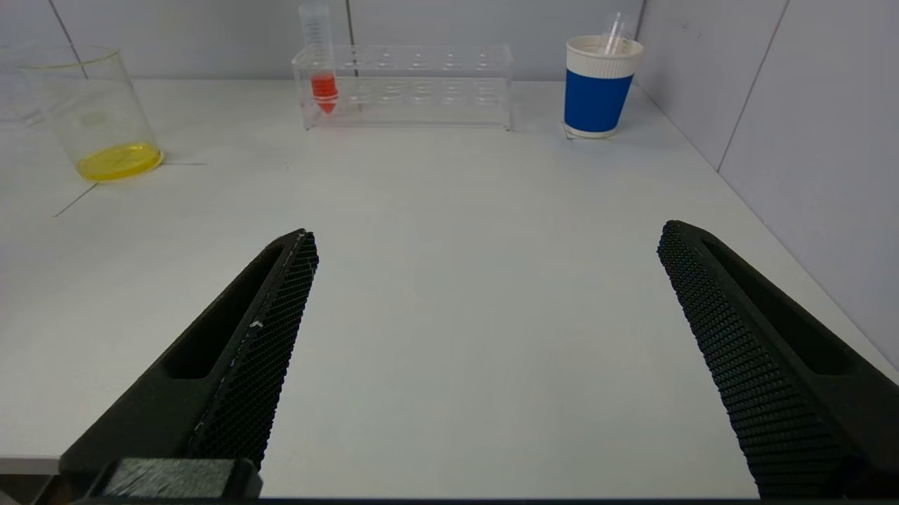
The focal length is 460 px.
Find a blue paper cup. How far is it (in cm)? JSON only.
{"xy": [600, 72], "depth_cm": 45.1}
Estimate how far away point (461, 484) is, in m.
0.212
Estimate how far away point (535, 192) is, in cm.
41.6
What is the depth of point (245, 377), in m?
0.084
